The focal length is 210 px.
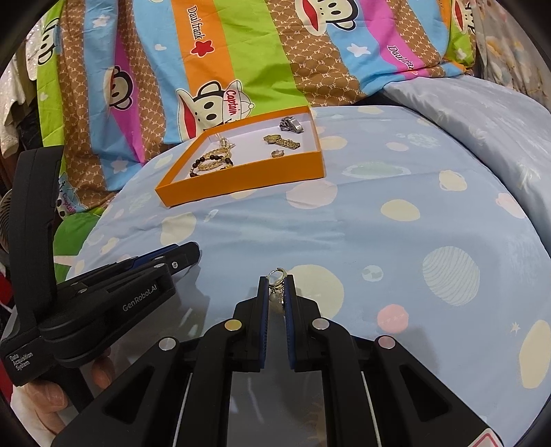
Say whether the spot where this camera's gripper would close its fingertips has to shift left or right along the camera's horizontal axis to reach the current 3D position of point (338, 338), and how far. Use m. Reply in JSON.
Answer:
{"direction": "right", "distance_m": 0.021}

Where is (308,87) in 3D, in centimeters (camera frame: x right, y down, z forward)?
(7.8, -35.1, 43.1)

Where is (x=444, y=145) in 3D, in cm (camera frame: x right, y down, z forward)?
(23.2, -11.9, 20.9)

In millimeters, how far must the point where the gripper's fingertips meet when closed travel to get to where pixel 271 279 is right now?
8

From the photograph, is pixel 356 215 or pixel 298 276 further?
pixel 356 215

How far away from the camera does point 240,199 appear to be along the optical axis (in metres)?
0.225

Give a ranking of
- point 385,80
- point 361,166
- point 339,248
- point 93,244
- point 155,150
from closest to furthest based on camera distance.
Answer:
point 339,248 → point 361,166 → point 93,244 → point 385,80 → point 155,150

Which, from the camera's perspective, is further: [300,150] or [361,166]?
[300,150]

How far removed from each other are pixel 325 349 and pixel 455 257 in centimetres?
12.4

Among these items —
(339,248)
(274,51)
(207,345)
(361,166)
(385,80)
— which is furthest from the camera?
(274,51)

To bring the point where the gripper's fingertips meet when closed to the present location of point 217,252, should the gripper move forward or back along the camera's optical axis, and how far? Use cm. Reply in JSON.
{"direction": "forward", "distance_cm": 5.2}

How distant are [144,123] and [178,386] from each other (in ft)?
2.441

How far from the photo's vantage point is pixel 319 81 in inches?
16.29

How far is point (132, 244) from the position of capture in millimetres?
232

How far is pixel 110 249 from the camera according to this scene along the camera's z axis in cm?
24.2

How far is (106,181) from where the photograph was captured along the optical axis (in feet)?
1.683

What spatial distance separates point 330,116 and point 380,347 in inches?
15.20

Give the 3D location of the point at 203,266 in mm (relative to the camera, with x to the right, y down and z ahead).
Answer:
(-63, 31, 175)

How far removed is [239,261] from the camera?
168mm

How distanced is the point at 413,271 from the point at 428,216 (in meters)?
0.058

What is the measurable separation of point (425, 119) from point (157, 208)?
0.469 m

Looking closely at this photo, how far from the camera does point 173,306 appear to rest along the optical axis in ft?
0.504

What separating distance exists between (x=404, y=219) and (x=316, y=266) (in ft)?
0.273

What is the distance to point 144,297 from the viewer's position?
0.091 m

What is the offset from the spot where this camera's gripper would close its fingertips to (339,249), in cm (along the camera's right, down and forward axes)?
(4.4, -2.3, 2.2)

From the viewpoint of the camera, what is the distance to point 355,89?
385mm

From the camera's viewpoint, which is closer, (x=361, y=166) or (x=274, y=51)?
(x=361, y=166)
